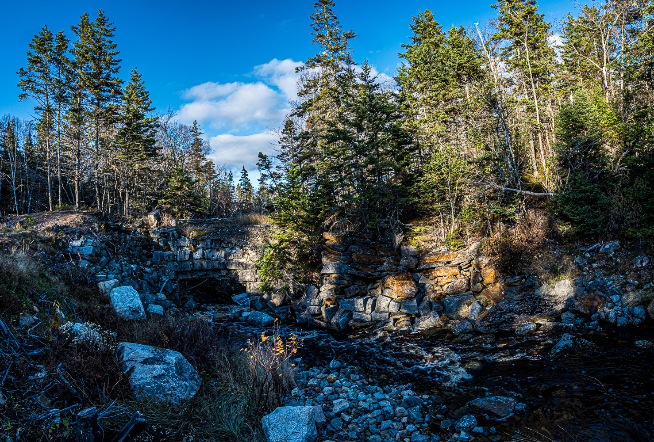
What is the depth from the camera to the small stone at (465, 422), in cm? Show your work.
Edge pixels: (455, 423), (477, 423)
Real span across the line of sight ~ 36.8 cm
Apparent span = 477 - 455 = 22 px
Focal length ~ 300 px
Depth = focal length * real span / apparent span = 300 * 36.8 / 22 = 501.8 cm
